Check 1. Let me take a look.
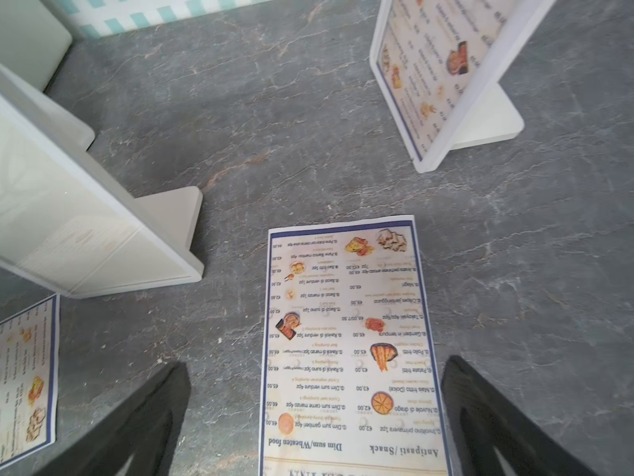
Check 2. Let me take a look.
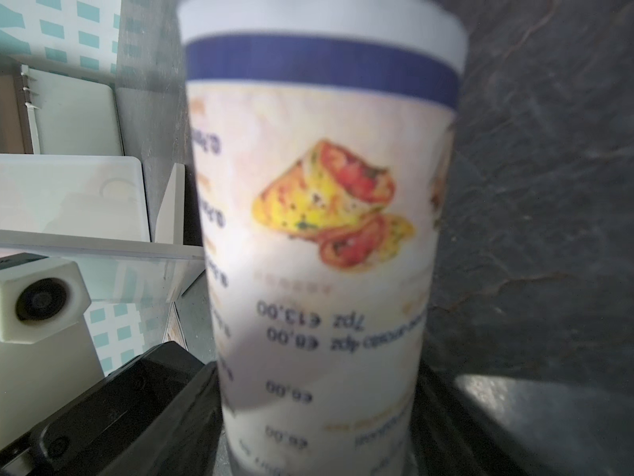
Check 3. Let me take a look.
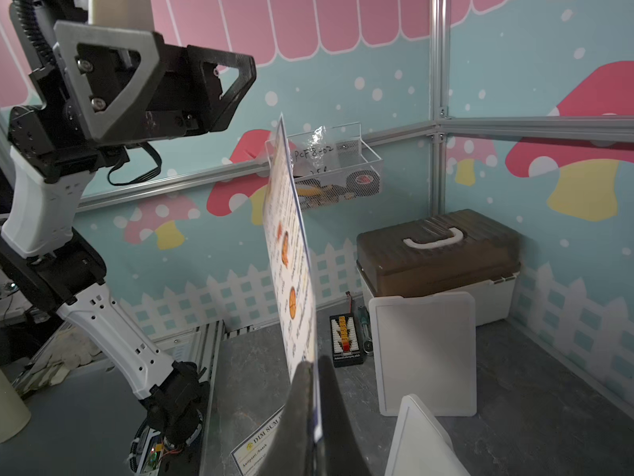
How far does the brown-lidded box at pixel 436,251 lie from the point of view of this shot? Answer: roughly 0.573 m
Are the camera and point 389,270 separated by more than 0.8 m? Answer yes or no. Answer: no
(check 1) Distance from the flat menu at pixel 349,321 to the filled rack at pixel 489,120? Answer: roughly 0.230 m
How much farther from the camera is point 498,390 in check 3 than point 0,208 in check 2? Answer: 0.171 m
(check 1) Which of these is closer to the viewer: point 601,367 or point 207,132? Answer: point 601,367
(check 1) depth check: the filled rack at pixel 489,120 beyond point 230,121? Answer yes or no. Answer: no
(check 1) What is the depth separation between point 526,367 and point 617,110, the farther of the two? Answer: roughly 0.049 m
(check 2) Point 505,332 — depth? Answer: roughly 0.077 m
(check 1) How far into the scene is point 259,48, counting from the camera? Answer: roughly 0.384 m
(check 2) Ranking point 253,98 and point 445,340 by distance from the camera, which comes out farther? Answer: point 445,340
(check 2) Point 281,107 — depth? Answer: roughly 0.045 m
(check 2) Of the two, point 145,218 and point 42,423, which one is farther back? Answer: point 145,218
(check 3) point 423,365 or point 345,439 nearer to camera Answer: point 345,439
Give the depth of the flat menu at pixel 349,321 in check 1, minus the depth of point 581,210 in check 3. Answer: -0.255 m
